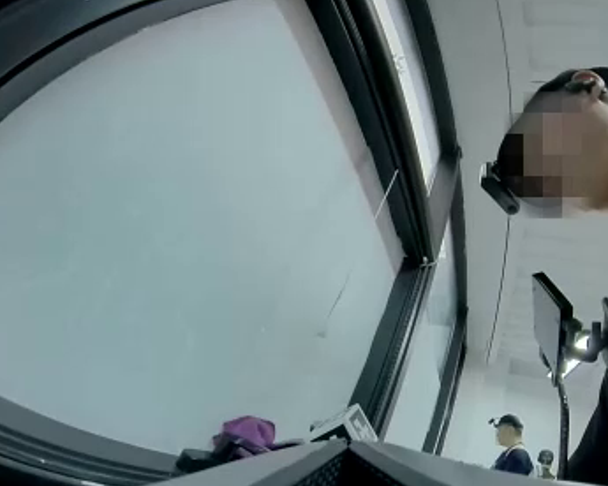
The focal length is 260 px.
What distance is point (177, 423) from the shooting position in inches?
11.17

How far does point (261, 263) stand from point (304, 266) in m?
0.104

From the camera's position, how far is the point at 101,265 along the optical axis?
0.246 m

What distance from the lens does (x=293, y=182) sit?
480 millimetres

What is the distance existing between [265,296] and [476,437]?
11.315 feet

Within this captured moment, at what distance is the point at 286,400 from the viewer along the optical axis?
0.443 m

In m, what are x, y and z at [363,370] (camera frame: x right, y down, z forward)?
(0.163, 0.351, 0.663)

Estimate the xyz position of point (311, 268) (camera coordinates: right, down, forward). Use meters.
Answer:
(0.013, 0.048, 0.514)

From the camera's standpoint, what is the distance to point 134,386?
0.253 meters

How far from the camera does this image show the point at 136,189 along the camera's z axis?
0.920 ft

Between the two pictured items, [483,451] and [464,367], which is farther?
[464,367]

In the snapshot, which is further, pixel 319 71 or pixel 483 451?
pixel 483 451

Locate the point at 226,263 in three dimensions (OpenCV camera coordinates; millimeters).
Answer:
(-107, 26, 370)

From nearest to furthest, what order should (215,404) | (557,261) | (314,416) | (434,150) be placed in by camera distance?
(215,404), (314,416), (434,150), (557,261)

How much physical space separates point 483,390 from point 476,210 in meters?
2.457

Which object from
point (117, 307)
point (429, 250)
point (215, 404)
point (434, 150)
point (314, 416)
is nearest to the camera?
point (117, 307)

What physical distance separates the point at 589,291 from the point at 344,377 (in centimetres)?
258.5

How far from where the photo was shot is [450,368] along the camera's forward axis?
2.134 m

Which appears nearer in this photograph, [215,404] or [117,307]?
[117,307]

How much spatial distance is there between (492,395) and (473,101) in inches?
127.60

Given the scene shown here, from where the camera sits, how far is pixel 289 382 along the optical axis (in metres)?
0.456

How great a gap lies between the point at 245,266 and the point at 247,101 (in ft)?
0.807

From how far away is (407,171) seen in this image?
0.663 metres
